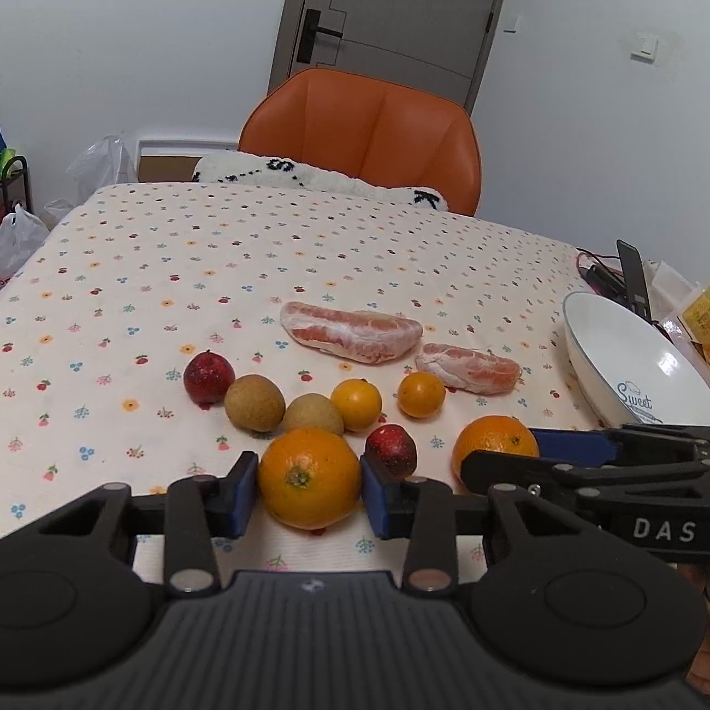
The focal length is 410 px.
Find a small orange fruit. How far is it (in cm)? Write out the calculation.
Pixel: (308, 469)
Endpoints: (263, 499), (356, 457)
Span in the image = √((356 - 263)² + (499 - 457)²) = 102 px
Actual span ≈ 3.6 cm
Distance from the camera = focal length × actual span / span in the image = 410 × 3.6 / 102 = 14.5 cm
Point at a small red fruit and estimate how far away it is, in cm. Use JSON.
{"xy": [390, 442], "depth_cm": 16.6}
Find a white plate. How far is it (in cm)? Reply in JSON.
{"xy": [632, 376], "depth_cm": 28.6}
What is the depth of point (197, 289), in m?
0.260
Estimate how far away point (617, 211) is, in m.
0.858
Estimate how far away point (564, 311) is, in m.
0.262
